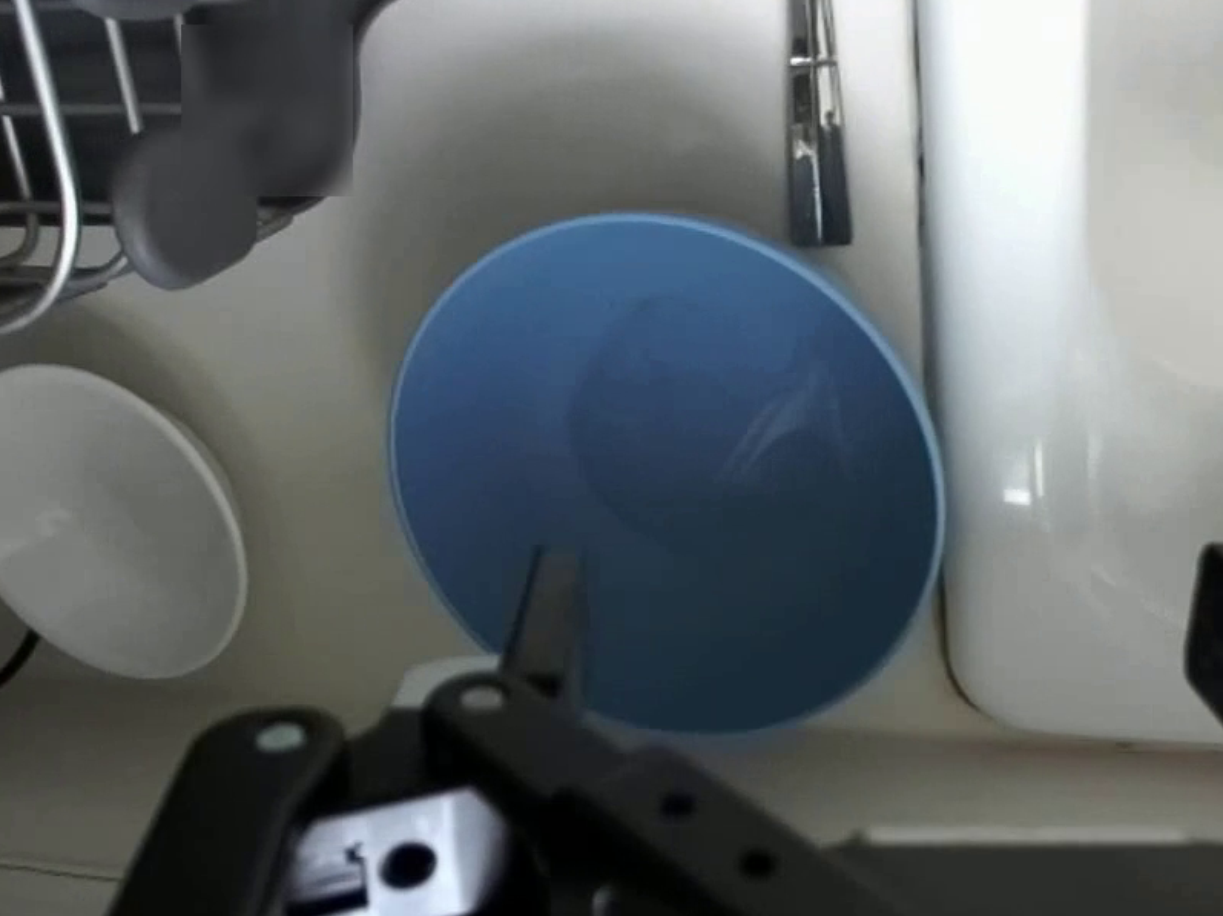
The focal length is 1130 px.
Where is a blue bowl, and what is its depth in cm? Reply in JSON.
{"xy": [689, 447], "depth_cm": 39.3}
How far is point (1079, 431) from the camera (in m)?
0.348
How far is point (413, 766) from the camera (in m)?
0.112
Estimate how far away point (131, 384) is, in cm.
45.0
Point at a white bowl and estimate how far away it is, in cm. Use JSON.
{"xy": [94, 520], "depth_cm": 47.1}
